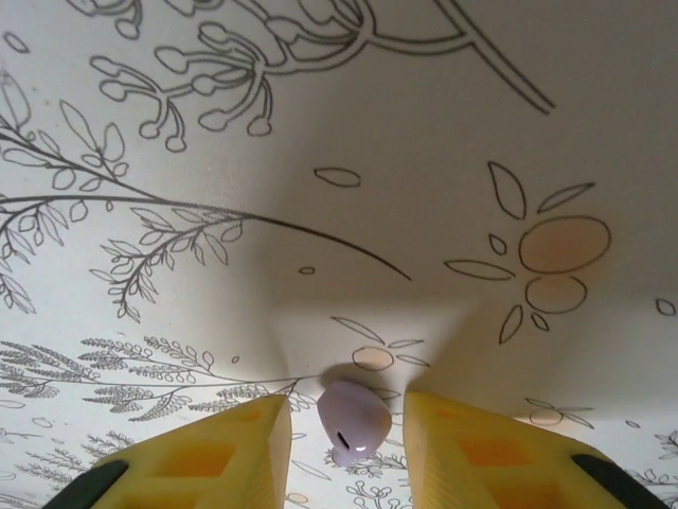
**Question:** Camera distance of point <515, 475> (mm)?
**Answer:** Roughly 59 millimetres from the viewpoint.

**Question:** distance from camera to point <390, 302> (mm)?
**Answer:** Estimated at 75 millimetres.

**Question:** I want to know how far point <57, 437> is from the camera. Use mm.
**Answer:** It's about 137 millimetres away.

**Question:** depth from camera for point <512, 297>
Use mm.
**Answer:** Estimated at 70 millimetres.

**Question:** Please determine how far apart point <610, 310> and point <390, 302> are. Use mm.
**Answer:** Approximately 37 millimetres.

**Question:** Tell me the distance between point <467, 69> and point <515, 475>. Use mm.
**Answer:** Somewhere around 55 millimetres.

